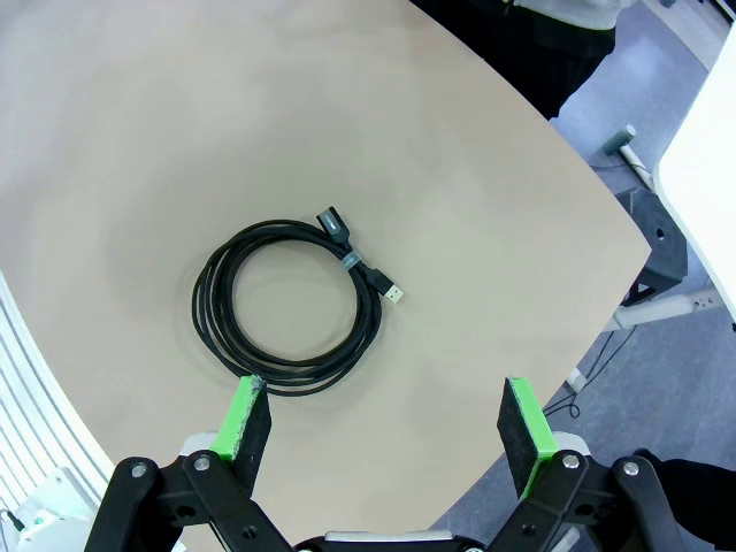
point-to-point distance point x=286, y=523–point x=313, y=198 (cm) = 30.1
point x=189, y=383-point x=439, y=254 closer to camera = point x=189, y=383
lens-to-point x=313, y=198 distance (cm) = 38.9
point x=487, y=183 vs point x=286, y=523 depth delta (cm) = 9.4
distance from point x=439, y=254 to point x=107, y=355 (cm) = 33.1
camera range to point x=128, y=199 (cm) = 36.4
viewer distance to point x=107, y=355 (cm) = 33.2
